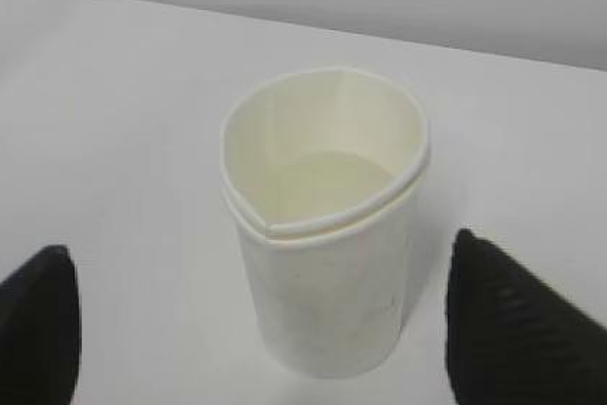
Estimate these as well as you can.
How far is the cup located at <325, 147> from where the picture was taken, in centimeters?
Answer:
~26.4 cm
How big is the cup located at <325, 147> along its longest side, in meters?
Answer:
~0.109 m
